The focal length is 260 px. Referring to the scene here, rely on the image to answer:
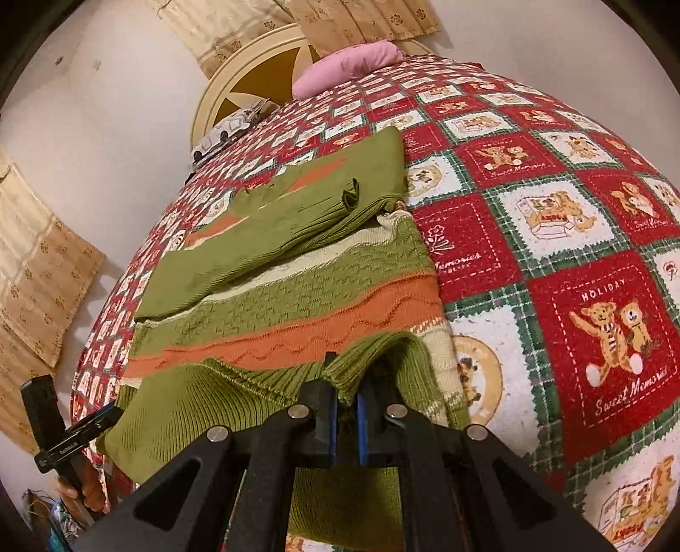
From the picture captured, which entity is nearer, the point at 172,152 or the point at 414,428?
the point at 414,428

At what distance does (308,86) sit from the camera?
0.91 metres

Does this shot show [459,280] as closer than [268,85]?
Yes

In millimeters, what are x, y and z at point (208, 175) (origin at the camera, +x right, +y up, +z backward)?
(-537, 471, -877)

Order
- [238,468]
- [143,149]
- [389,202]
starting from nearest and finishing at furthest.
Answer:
1. [238,468]
2. [389,202]
3. [143,149]

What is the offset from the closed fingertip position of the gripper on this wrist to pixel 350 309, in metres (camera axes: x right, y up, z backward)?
(0.004, 0.027, -0.021)

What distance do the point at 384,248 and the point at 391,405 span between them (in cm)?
10.7

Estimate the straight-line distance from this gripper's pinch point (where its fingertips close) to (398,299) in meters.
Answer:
0.04

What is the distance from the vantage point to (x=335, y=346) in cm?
14.0

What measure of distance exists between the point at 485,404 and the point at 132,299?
0.71 meters

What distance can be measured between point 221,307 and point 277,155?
0.42 metres

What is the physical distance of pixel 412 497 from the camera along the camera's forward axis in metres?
0.05

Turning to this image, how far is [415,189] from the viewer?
20.5 cm

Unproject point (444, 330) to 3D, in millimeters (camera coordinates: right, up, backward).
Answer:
(47, -17, -112)

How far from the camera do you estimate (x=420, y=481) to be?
49mm

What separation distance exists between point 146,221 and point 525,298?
2381 mm

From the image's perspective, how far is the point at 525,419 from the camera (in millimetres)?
76

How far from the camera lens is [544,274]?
10.7cm

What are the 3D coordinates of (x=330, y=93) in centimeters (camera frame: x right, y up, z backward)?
(-4.7, 79.9, -82.6)

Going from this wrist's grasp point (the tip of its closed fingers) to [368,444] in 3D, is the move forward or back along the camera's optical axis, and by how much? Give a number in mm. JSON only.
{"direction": "back", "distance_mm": 61}

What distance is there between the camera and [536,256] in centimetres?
11.6

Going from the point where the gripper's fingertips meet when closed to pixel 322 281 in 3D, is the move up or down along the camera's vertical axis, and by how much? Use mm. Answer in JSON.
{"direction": "up", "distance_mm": 44}

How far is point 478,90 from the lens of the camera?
30.5 cm

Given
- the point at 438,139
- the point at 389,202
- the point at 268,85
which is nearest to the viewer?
the point at 389,202

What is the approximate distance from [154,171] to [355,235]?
2503 millimetres

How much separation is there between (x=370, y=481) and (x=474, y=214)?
16.8 centimetres

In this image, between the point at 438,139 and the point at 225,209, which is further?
the point at 225,209
